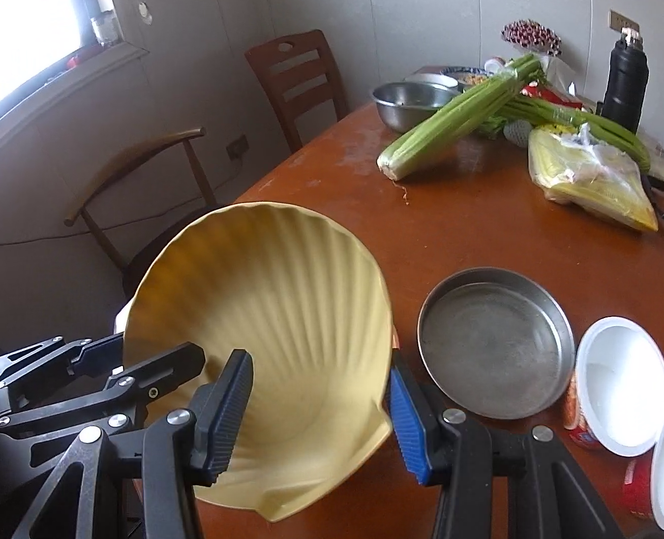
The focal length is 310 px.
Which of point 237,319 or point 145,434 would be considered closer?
point 145,434

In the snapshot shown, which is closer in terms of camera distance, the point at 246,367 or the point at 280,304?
the point at 246,367

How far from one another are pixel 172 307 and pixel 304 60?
1238 millimetres

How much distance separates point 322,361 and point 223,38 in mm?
1256

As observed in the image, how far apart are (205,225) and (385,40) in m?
1.18

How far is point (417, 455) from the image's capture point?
0.07 meters

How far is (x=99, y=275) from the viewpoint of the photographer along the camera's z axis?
0.80 m

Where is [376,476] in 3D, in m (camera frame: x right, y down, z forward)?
(0.032, 0.139, 0.175)

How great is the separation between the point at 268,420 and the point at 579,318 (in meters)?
0.28

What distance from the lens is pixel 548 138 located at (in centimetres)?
35.2

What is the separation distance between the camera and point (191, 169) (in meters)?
0.88

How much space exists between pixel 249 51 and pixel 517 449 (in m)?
1.08

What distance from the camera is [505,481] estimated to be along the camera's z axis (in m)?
0.15

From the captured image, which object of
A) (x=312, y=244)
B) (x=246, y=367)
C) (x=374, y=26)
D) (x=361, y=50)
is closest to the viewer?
(x=246, y=367)

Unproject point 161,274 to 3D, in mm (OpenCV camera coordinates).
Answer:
(-90, 2, 149)

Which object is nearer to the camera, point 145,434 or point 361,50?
point 145,434

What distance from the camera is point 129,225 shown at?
33.18 inches

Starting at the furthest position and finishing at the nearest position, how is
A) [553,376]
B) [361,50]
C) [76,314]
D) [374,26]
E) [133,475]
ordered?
1. [361,50]
2. [374,26]
3. [76,314]
4. [553,376]
5. [133,475]

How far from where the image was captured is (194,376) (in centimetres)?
13.8

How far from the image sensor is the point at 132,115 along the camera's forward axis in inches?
28.96

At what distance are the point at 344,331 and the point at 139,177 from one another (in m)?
0.97

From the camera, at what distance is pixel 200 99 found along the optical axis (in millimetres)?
933

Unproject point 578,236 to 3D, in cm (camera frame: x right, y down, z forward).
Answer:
(30.3, -4.2, 29.2)
